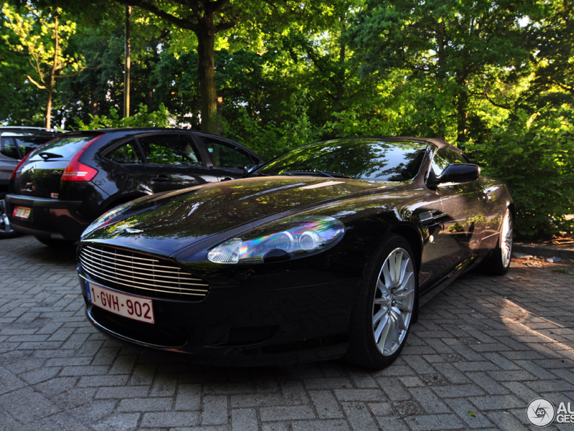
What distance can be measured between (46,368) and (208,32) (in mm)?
8784

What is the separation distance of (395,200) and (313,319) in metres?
1.07

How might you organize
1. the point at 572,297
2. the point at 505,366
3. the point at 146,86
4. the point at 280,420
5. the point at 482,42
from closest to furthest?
1. the point at 280,420
2. the point at 505,366
3. the point at 572,297
4. the point at 482,42
5. the point at 146,86

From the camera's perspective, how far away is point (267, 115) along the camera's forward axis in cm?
2742

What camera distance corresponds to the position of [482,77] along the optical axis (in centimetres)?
2205

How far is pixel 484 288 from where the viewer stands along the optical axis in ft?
14.8

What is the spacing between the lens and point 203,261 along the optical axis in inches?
82.8

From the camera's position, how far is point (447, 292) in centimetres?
428

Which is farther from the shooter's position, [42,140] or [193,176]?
[42,140]

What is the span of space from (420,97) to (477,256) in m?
18.6

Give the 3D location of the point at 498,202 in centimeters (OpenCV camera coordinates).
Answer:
(229, -15, 479)

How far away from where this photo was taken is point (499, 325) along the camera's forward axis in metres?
3.42

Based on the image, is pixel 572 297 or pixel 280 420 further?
pixel 572 297

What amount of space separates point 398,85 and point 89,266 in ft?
87.4

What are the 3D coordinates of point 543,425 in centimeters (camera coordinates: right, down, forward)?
(122, 100, 210)

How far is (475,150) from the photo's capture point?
726 cm

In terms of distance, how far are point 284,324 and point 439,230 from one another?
64.4 inches

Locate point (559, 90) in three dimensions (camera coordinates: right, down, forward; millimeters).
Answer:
(13602, -6250, 22162)

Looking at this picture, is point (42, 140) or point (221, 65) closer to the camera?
point (42, 140)

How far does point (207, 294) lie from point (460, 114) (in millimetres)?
23692

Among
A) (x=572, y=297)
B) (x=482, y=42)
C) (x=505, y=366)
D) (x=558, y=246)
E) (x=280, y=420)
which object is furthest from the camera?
(x=482, y=42)

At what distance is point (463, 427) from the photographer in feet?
6.69

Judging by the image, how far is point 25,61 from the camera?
23.9 metres
